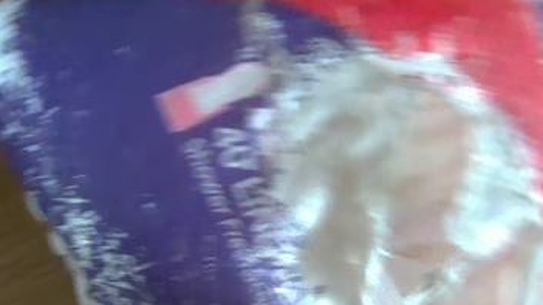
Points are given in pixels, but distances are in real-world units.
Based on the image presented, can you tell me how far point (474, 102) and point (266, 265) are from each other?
0.06 m

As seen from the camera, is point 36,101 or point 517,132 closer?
point 36,101

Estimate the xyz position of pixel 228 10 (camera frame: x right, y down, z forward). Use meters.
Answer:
(-0.008, -0.026, 0.096)

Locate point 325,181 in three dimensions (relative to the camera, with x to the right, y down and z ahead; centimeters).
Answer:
(1.1, 0.6, 10.1)

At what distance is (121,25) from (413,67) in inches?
2.32

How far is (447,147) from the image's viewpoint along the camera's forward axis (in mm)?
110

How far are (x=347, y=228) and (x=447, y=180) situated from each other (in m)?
0.03

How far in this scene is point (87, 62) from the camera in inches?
3.59

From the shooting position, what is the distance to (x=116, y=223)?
0.09 metres

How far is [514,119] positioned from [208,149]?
0.07 metres

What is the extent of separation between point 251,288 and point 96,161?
0.120 ft

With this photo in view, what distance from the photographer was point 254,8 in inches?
3.83

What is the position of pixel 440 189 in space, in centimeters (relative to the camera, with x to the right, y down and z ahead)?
(3.7, 0.8, 10.9)

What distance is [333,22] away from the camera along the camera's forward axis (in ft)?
0.33

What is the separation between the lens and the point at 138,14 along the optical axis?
9.4cm

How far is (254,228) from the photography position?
9.3 centimetres

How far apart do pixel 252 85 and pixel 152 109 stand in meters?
0.02

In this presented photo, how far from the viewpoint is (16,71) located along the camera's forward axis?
0.296 ft

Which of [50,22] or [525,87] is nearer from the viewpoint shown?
[50,22]

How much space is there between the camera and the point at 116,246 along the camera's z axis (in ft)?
0.30
